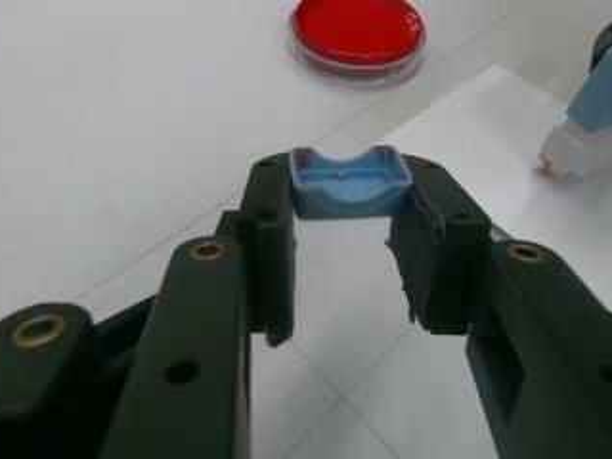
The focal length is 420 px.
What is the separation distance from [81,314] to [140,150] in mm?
153

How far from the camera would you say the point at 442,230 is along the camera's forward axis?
0.250 ft

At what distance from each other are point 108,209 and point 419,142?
0.487 ft

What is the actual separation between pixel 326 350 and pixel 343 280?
29 mm

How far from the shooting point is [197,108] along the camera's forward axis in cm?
21.6

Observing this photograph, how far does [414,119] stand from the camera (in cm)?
21.6

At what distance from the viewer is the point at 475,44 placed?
25.6cm

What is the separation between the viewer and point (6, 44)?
0.787ft

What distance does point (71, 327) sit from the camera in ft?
0.19

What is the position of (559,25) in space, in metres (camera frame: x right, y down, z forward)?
(0.170, -0.137, 0.272)

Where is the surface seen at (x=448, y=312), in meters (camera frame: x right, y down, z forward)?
(0.029, 0.017, 0.084)

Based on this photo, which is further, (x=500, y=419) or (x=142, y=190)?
(x=142, y=190)

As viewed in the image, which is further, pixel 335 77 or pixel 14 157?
pixel 335 77

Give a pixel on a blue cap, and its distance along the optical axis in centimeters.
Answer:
(350, 180), 8.4 centimeters

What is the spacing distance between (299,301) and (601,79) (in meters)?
0.14

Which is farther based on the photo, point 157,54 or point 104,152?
point 157,54

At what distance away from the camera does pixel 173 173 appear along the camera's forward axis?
0.19 m

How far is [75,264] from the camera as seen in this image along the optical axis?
16.4cm
